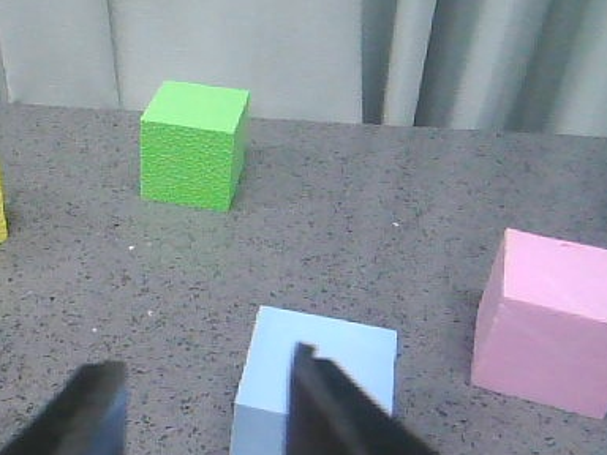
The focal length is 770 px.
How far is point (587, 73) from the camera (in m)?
0.610
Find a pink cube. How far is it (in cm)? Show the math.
Position in the image: (560, 329)
Edge pixels: (542, 404), (582, 244)
Apparent span = √((582 - 542)² + (404 - 244)²) = 165 px
Actual span ≈ 8.3 cm
Depth = focal length · actual span / apparent span = 770 · 8.3 / 165 = 38.7 cm
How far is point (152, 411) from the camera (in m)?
0.374
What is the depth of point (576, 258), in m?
0.389
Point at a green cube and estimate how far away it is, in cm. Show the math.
Position in the image: (192, 122)
Edge pixels: (184, 204), (199, 85)
Apparent span = √((199 - 184)² + (204 - 85)²) = 120 px
Actual span ≈ 8.2 cm
Depth = focal length · actual span / apparent span = 770 · 8.2 / 120 = 52.6 cm
